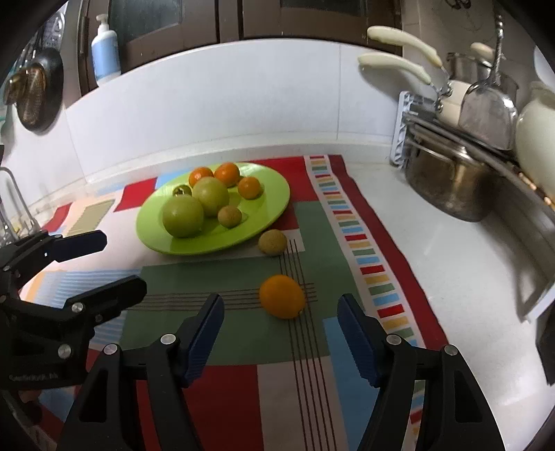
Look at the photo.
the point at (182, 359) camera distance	6.5 cm.
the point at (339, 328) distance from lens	15.7 cm.
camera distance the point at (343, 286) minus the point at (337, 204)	-9.9 cm.
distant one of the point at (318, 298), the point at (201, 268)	The point at (201, 268).
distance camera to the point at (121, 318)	15.9 cm.
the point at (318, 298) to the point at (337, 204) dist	15.2 cm.
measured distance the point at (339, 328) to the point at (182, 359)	12.7 cm.
